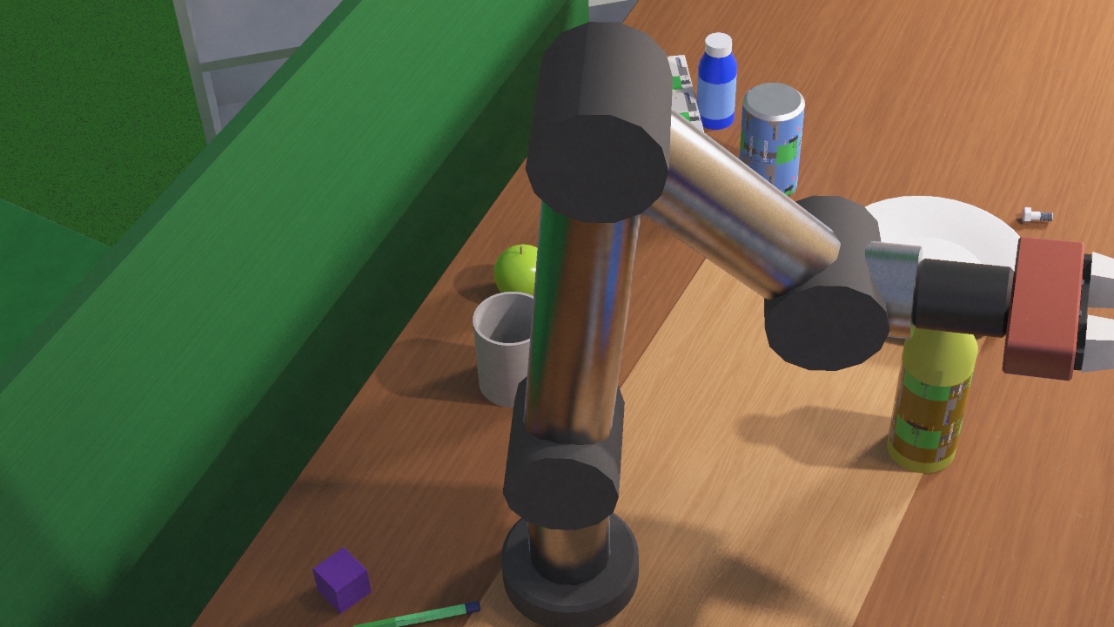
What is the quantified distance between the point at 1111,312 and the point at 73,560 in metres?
1.070

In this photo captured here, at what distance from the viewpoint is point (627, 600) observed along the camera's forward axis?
1.409 metres

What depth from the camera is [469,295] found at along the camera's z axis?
1.703 m

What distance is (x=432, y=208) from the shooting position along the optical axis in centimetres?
211.4

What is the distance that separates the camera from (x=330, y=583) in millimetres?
1405

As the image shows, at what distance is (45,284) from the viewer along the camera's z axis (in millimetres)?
2329

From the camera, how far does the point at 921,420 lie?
146.3 centimetres

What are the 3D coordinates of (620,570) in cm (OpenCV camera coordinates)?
(5.6, 22.4, 140.2)

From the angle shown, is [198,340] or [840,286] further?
[198,340]

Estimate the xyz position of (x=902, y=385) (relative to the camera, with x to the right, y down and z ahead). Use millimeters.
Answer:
(313, 65, 1460)

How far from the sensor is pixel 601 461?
1.263 metres

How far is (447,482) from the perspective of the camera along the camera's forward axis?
5.002 feet

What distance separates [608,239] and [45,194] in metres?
2.333

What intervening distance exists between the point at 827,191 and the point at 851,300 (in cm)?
63.9

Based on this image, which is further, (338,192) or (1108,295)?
(338,192)

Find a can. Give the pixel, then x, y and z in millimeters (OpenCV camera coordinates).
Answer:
(773, 133), at (231, -192, 1717)

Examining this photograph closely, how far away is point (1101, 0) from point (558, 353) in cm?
117.8

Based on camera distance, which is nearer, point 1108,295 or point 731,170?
point 731,170
